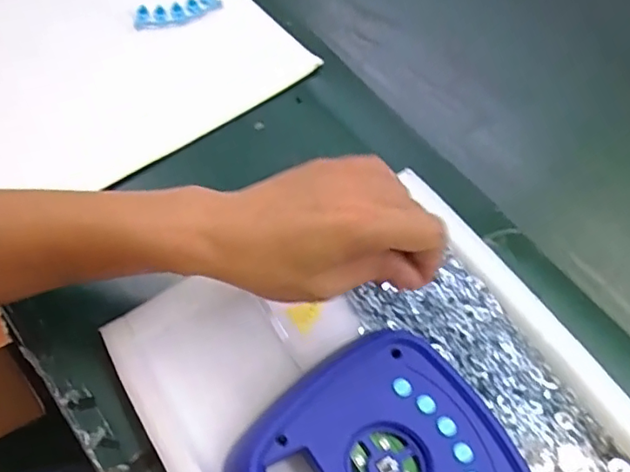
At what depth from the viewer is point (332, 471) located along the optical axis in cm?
34.0

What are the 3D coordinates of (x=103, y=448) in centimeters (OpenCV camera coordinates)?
(-15.3, 15.4, 37.0)

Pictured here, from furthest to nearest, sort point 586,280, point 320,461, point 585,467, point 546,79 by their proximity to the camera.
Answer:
point 546,79 → point 586,280 → point 585,467 → point 320,461

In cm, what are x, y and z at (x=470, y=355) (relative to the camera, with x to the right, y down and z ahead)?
(11.2, 8.9, 41.9)

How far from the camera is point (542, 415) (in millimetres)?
411

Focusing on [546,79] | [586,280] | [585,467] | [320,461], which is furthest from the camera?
[546,79]

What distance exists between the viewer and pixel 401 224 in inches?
12.76

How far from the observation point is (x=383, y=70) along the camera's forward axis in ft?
2.057

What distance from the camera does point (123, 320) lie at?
1.255ft

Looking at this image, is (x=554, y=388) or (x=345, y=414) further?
(x=554, y=388)

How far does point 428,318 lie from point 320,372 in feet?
0.344

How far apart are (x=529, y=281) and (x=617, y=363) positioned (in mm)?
93

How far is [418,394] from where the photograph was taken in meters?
0.372

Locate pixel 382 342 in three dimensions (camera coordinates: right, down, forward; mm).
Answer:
(45, 74, 386)

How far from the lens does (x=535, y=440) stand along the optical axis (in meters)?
0.402

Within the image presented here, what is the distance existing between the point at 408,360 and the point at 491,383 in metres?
0.073

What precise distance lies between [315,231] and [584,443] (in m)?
0.254

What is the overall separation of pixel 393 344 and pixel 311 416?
78 mm

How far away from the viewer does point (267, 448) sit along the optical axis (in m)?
0.336

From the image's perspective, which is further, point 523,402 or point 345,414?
point 523,402

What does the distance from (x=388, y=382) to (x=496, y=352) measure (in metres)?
0.098

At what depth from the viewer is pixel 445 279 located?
1.461 feet

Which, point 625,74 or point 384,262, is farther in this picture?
point 625,74
